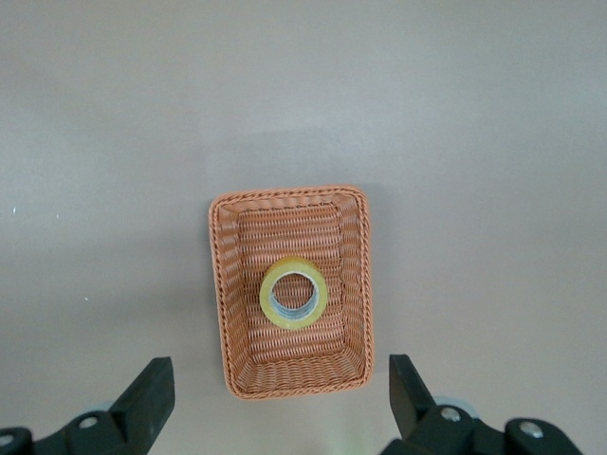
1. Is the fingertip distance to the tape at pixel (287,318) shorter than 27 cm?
no
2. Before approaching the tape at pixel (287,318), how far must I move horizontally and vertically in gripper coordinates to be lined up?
left by 1.4 cm, then down by 13.4 cm
